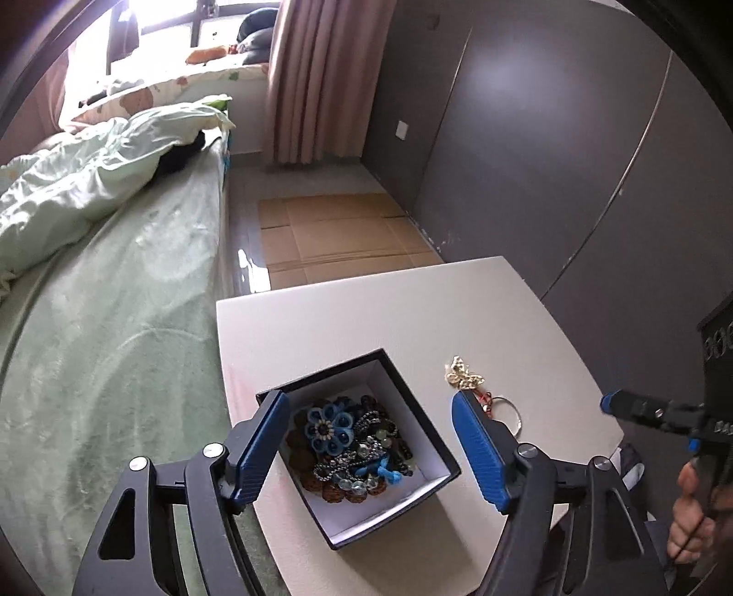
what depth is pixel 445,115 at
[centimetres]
86.7 centimetres

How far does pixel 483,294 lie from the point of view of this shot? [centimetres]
36.8 centimetres

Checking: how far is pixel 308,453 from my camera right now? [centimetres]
19.1 centimetres

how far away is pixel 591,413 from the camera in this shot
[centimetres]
27.1 centimetres

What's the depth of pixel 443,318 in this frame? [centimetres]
32.9 centimetres

